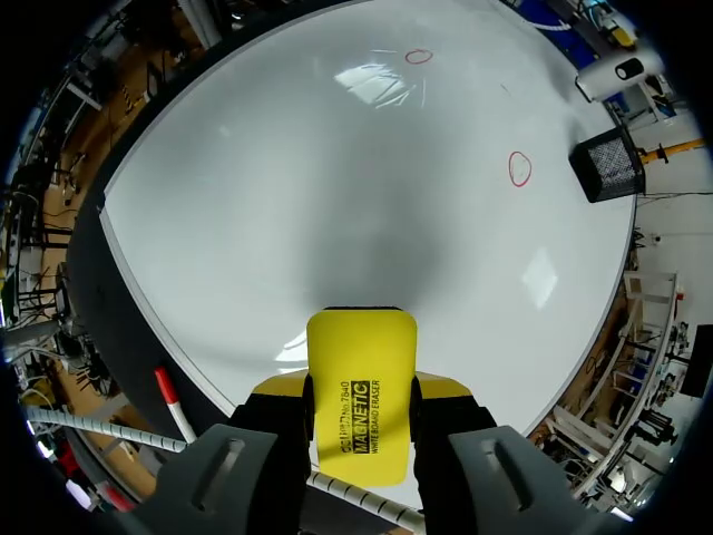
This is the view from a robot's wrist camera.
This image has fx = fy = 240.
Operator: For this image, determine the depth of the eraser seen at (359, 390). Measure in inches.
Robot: roughly 3.4 inches
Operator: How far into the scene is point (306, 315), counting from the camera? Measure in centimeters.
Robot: roughly 16.5 centimeters
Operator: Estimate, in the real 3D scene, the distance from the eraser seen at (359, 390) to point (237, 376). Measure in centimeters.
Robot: roughly 13.1 centimeters
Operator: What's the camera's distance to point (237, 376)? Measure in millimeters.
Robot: roughly 160 millimeters
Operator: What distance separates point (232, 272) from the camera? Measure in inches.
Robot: roughly 6.2 inches
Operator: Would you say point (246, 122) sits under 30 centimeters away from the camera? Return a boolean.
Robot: true
